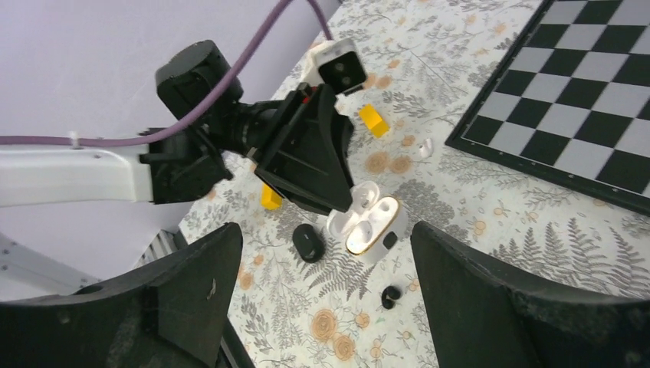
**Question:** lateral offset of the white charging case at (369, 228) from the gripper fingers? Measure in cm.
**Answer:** 3 cm right.

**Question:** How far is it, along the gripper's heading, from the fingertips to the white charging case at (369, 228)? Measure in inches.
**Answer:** ~2 in.

